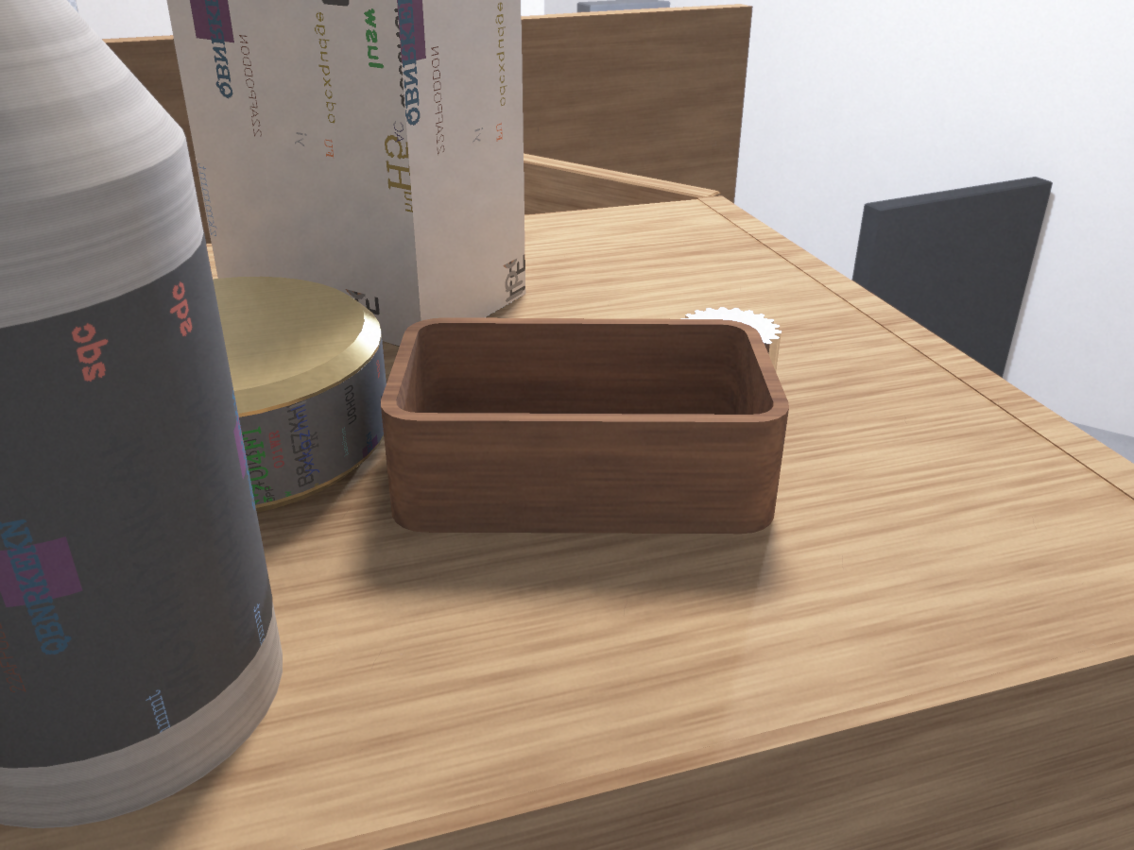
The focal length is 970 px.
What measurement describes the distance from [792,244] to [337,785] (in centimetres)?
32.1

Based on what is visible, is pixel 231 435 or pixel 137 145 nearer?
pixel 137 145

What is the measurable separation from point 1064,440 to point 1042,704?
10.4cm

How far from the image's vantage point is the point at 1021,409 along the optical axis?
295 mm

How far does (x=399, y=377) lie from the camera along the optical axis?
242mm

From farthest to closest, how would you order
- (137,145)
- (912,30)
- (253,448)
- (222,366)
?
(912,30), (253,448), (222,366), (137,145)

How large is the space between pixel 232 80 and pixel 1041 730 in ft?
0.980

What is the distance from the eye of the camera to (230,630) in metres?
0.171

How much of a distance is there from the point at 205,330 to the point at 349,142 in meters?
0.168

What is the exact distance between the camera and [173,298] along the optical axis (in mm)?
143

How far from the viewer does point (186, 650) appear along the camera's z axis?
0.162 meters

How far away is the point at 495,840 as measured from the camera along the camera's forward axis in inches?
6.68

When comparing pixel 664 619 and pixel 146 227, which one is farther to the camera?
pixel 664 619

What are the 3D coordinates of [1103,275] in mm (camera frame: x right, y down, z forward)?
(1470, -411, 2651)

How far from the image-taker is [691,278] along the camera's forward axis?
38.9 cm

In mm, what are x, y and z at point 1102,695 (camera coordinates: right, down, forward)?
(115, 58, 207)

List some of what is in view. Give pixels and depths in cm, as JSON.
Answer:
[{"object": "tray", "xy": [583, 450], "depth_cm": 22.7}]

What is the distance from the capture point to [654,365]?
0.912 feet
